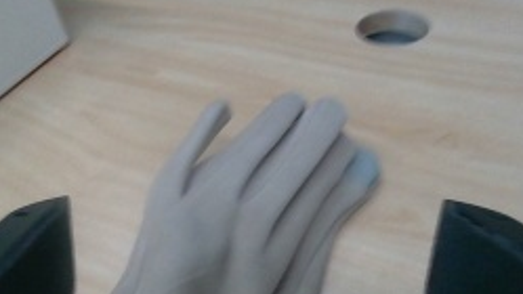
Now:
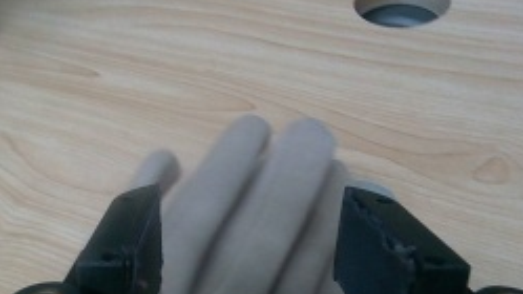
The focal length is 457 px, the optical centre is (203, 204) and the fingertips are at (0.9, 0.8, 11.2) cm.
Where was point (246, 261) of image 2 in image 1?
[283, 174]
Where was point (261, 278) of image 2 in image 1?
[290, 186]
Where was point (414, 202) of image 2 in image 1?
[392, 160]
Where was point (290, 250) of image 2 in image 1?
[312, 172]
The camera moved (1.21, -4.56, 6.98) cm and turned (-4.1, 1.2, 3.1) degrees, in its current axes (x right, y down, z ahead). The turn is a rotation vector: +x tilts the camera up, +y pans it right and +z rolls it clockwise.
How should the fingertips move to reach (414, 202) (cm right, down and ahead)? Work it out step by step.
Match in image 1: (392, 160)
Lens distortion: small
With the camera's turn undone = (392, 160) rotated by (4.1, -1.2, -3.1) degrees = (379, 117)
Disparity in y = 117 − 202 = -85 px
Pixels from centre = 117 − 204 = -87 px
Depth = (focal length × move down − pixels from centre × move ahead) ÷ disparity = (457 × (-4.56) − (-87) × 6.98) ÷ (-85) = (-2083.92 − (-607.26)) ÷ (-85) = -1476.66 ÷ (-85) = 17.4 cm
Right of the camera = (x − centre x) × depth ÷ focal length = (414 − 203) × 17.4 ÷ 457 = 8.0 cm
Down from the camera = (y − centre y) × depth ÷ focal length = (202 − 204) × 17.4 ÷ 457 = -0.1 cm
Offset = (right, down, depth) − fingertips = (8.0, -0.1, 17.4) − (0.9, 0.8, 11.2) = (7.1, -0.9, 6.2) cm
Between the fingers? no
